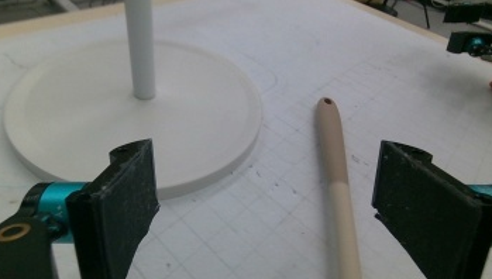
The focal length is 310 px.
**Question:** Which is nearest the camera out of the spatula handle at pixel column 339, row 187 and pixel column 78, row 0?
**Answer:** spatula handle at pixel column 339, row 187

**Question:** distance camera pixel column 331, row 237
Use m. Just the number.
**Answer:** 0.208

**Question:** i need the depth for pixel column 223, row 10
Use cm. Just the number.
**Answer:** 45.7

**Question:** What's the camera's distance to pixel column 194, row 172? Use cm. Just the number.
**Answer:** 21.3

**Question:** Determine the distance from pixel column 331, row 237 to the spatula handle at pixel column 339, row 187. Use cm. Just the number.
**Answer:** 4.0

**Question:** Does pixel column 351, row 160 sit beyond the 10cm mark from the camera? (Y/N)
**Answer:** Y

